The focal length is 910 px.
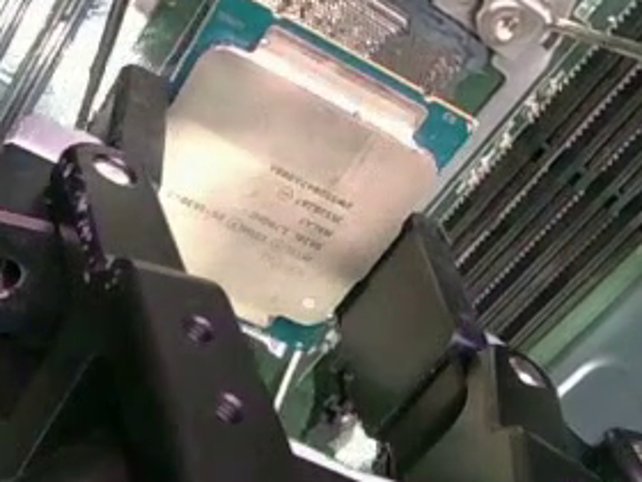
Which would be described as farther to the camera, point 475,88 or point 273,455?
point 475,88

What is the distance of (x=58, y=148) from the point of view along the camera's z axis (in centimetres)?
12.0

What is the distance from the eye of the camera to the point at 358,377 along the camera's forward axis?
0.472 feet

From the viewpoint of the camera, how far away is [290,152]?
0.140 metres

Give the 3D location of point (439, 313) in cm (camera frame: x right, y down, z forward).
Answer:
(1.7, 1.0, 13.4)

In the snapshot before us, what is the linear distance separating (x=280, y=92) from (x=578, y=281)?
10.6 centimetres

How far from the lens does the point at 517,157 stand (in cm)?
19.7

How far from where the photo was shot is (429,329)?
0.134 m

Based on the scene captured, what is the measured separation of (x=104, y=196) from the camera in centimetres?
10.4

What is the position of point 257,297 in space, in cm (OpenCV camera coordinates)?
(-1.1, 0.9, 15.3)

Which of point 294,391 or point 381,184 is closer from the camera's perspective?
point 381,184

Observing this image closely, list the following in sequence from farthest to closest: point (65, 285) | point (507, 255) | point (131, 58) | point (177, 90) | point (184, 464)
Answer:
1. point (507, 255)
2. point (131, 58)
3. point (177, 90)
4. point (65, 285)
5. point (184, 464)

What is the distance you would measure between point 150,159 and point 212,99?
0.017 metres

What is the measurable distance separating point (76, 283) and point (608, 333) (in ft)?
0.507

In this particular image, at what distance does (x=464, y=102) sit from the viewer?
18.9cm

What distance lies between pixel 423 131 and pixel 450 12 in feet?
0.140

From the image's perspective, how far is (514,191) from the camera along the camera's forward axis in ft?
0.654

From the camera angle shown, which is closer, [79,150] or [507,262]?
[79,150]

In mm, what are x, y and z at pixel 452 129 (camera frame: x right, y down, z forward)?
(20, -18, 146)

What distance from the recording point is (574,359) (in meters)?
0.223

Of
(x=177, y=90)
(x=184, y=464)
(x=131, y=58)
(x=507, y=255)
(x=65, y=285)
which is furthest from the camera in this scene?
(x=507, y=255)

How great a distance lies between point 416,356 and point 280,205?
0.032 meters
